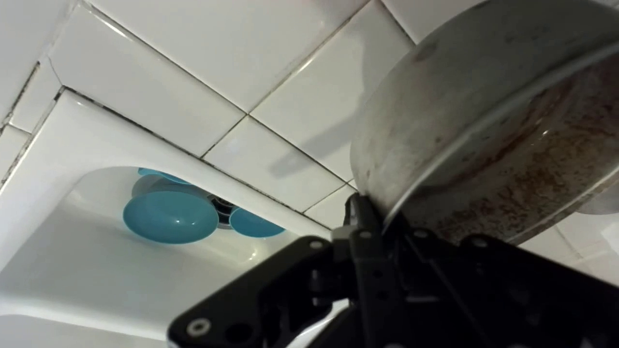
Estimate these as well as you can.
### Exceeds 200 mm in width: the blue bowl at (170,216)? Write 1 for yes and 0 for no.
0

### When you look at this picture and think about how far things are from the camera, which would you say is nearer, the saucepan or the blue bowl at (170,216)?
The saucepan.

